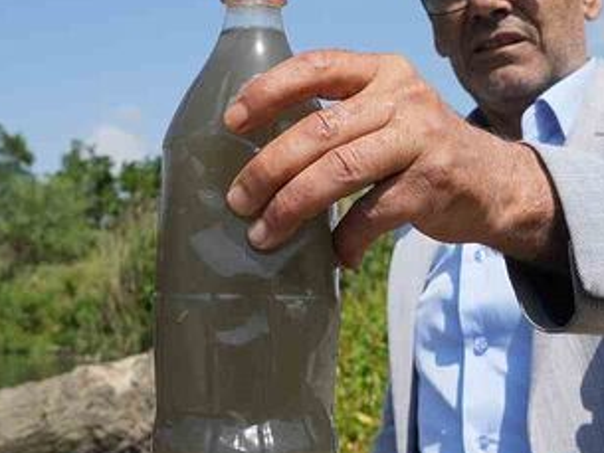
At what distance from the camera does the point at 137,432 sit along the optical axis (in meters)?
10.6

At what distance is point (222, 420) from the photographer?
159 cm

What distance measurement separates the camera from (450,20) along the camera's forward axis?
2627 mm

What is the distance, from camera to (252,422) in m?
1.59

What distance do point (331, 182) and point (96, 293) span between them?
18.4m

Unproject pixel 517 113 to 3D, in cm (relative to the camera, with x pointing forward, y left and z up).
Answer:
(266, -57, 30)

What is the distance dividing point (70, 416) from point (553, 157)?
32.2ft

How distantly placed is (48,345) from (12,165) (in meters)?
35.7

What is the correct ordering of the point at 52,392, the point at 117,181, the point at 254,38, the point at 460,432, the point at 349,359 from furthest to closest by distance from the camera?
1. the point at 117,181
2. the point at 52,392
3. the point at 349,359
4. the point at 460,432
5. the point at 254,38

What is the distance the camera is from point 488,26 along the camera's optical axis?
257 cm

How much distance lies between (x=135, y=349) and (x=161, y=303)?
1598 cm

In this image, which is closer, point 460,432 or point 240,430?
point 240,430

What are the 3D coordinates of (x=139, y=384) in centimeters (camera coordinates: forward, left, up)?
(1071, 163, -159)

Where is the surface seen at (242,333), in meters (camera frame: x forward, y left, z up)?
(1.54, 0.09, -0.16)

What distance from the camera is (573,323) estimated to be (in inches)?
52.2

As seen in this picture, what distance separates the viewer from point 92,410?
10573mm

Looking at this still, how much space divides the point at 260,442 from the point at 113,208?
3375cm

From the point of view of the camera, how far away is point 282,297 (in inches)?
58.6

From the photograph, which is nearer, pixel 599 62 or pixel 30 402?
pixel 599 62

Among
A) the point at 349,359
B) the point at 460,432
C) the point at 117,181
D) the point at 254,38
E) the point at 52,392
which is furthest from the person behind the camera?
the point at 117,181

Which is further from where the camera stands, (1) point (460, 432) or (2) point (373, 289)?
(2) point (373, 289)

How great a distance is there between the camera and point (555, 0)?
8.53 feet

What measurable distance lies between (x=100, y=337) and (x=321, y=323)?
17.5m
